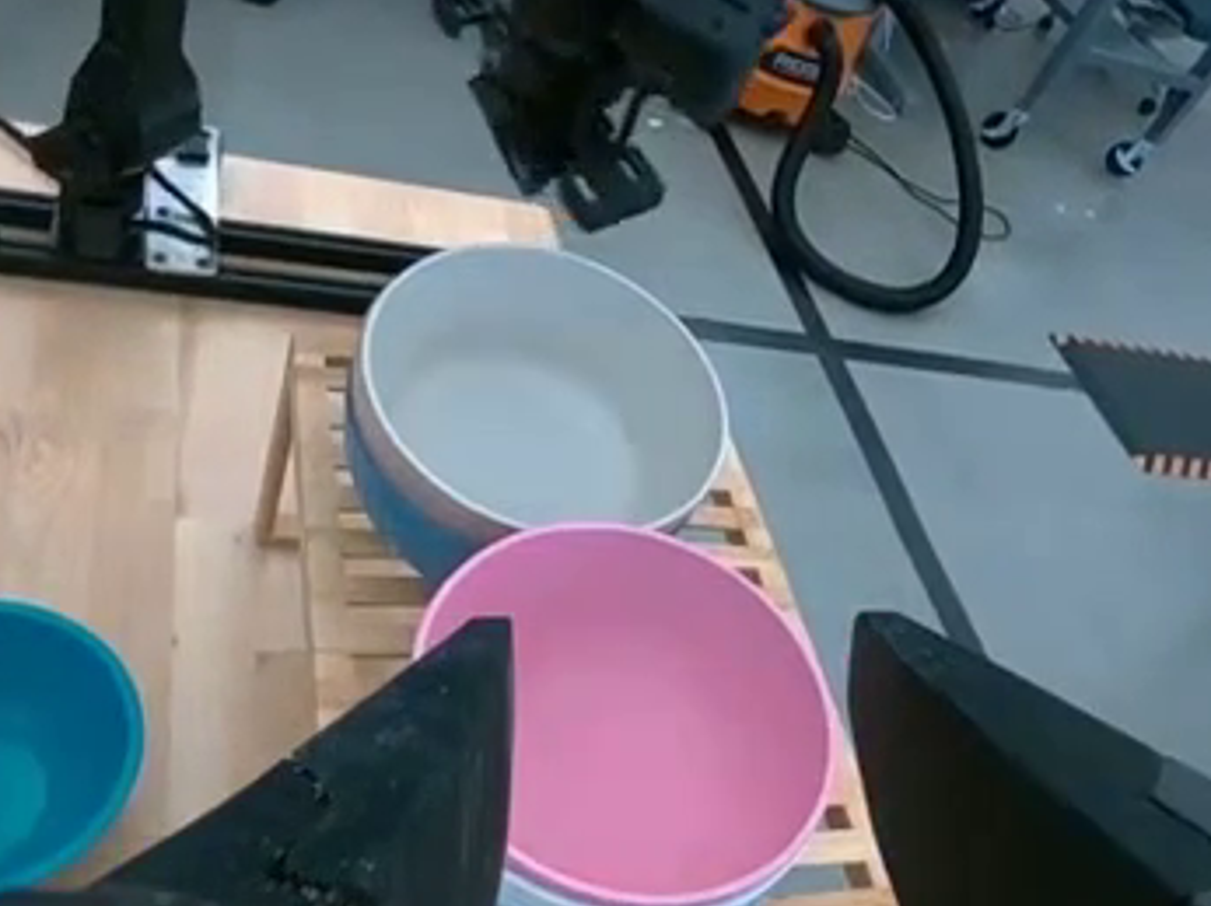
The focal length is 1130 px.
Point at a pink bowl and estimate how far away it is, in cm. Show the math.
Pixel: (677, 722)
Edges: (561, 527), (720, 900)
Size in pixels = √((720 − 561)² + (900 − 527)²) = 405 px
Real size ≈ 14.1 cm
Distance from the camera = focal length × real size / size in pixels = 1130 × 14.1 / 405 = 39.3 cm
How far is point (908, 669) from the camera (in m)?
0.091
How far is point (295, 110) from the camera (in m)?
2.554
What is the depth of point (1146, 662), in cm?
224.0
